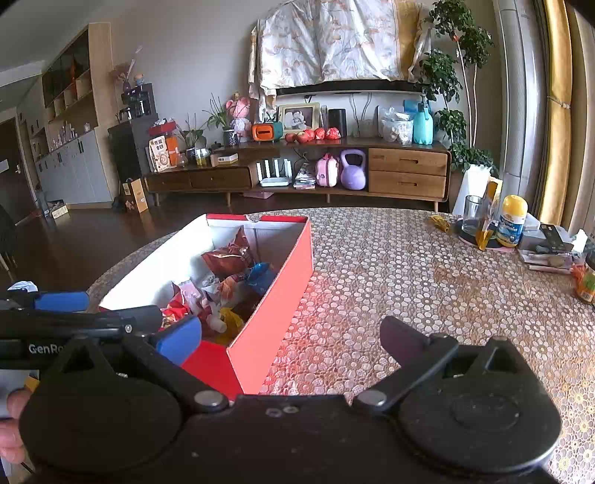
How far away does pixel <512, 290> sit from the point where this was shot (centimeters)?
37.2 cm

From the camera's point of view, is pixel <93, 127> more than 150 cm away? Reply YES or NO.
YES

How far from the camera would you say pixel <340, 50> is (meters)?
1.383 m

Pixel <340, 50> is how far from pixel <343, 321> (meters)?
1.713 m

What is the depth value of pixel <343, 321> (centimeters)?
38.3 cm

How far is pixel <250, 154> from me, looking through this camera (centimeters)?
193.3 cm

